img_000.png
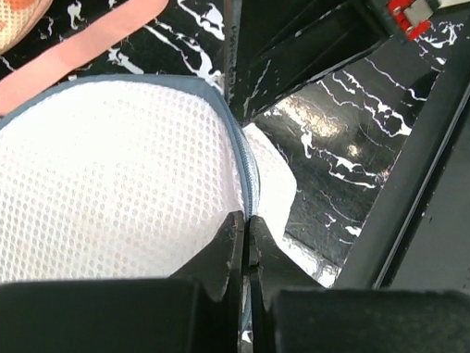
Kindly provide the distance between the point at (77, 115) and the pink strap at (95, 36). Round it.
About 13cm, straight-line.
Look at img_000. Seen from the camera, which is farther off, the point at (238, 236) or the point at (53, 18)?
The point at (53, 18) is more distant.
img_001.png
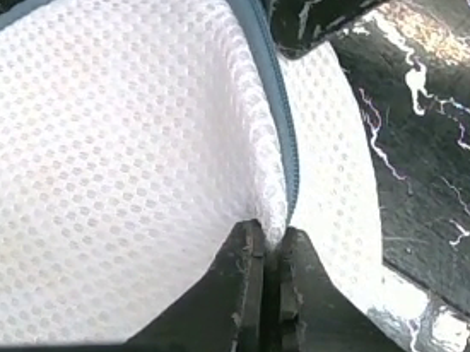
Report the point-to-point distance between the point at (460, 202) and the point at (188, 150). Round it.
roughly 17cm
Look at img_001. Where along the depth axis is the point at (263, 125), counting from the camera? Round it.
15cm from the camera.
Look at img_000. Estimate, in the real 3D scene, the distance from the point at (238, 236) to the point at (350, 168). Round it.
Around 21cm.
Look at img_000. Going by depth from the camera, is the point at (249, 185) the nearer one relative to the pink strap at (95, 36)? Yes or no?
yes
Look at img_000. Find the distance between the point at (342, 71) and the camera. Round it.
Approximately 32cm.
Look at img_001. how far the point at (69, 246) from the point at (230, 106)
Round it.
approx 5cm
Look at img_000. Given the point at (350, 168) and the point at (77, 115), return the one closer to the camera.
The point at (77, 115) is nearer.
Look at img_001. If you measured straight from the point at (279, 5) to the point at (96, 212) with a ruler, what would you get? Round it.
Just about 7cm.
